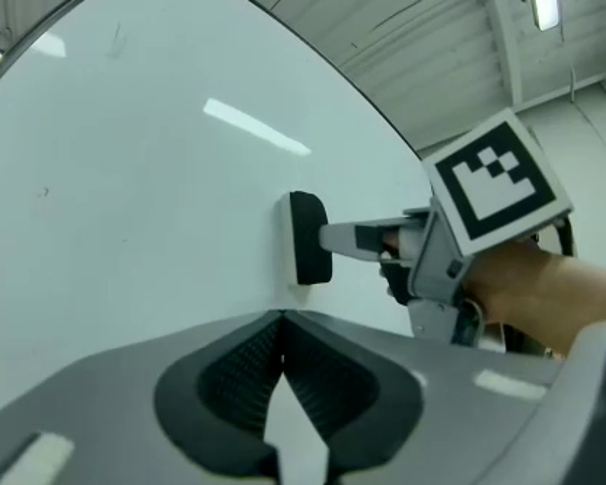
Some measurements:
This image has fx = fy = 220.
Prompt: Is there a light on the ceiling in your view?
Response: Yes, at the top right.

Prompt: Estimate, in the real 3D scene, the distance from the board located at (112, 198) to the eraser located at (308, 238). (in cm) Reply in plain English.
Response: 19.1 centimeters

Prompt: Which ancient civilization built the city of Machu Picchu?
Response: Machu Picchu was built by the Inca in the 15th century.

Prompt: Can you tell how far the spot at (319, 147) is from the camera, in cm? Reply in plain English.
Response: About 32.8 centimeters.

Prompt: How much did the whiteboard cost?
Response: I can't tell the whiteboard's price from a photo.

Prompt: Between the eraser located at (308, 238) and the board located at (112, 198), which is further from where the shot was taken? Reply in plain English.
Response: I'd go with the eraser.

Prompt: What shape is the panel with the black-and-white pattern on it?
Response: The patterned panel is square.

